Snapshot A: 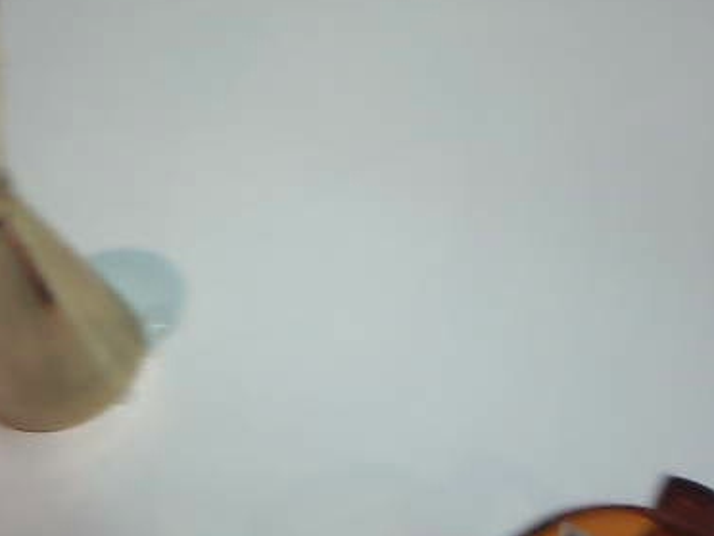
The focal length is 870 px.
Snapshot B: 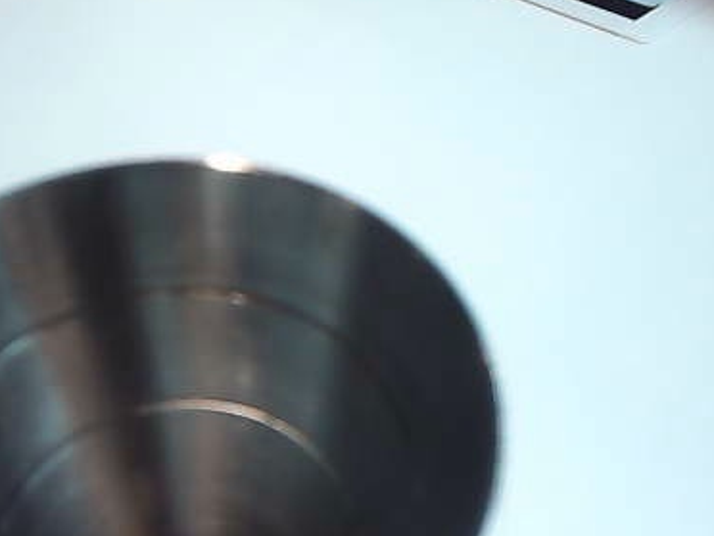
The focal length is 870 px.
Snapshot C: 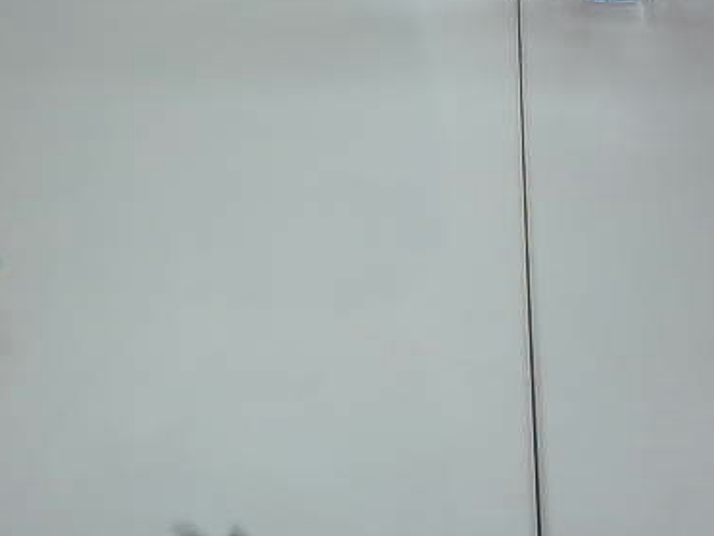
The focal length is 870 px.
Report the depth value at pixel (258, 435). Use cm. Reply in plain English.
I'd estimate 24.6 cm.
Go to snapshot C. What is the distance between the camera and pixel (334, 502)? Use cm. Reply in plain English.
Estimated at 23.0 cm.
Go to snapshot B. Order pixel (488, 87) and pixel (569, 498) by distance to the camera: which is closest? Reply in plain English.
Pretty sure it's pixel (569, 498).
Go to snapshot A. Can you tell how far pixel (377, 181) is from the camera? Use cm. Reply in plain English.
30.8 cm.
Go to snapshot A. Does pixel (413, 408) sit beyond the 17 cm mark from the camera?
yes
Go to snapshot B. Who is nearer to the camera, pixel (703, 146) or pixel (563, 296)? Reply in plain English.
Pixel (563, 296) is closer to the camera.
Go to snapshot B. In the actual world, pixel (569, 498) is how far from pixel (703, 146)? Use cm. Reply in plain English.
Close to 16.4 cm.
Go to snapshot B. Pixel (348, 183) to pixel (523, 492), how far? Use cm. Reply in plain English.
Roughly 13.3 cm.
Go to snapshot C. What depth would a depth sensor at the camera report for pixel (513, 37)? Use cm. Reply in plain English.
Approximately 40.7 cm.
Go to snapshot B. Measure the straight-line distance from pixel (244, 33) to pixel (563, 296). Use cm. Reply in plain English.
21.0 cm or so.
